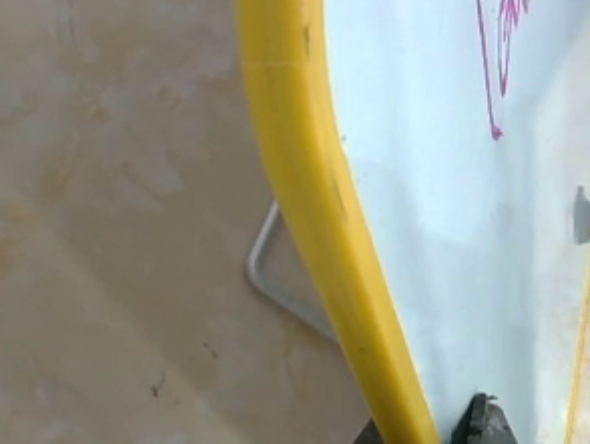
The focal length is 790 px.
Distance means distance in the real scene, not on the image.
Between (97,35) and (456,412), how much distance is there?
0.196 m

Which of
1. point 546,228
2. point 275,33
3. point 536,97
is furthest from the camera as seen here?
point 546,228

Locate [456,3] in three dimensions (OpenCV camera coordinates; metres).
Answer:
(0.023, -0.031, 0.114)

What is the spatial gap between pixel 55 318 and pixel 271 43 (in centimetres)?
17.2

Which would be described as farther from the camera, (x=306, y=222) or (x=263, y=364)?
(x=263, y=364)

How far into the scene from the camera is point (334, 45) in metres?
0.075

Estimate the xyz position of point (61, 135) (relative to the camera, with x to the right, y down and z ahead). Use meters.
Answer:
(-0.067, -0.024, 0.250)

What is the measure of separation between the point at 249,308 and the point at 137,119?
7.0cm

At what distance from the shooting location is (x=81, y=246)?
0.784 ft

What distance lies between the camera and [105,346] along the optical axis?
0.230 m

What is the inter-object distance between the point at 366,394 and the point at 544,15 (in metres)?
0.126

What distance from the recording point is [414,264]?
0.330 feet

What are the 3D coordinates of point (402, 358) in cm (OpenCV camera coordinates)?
(1.3, 1.7, 9.4)

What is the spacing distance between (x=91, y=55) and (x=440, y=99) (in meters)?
0.183

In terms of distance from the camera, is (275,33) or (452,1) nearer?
(275,33)

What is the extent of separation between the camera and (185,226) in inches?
10.37

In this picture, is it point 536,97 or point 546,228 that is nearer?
point 536,97

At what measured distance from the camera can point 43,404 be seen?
213mm

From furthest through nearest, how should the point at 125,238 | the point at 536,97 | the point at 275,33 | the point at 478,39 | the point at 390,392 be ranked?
the point at 125,238
the point at 536,97
the point at 478,39
the point at 390,392
the point at 275,33

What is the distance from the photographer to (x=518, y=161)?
6.47 inches

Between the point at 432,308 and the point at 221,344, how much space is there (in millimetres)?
152

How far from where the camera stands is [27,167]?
0.239m

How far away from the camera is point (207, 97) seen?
0.291m
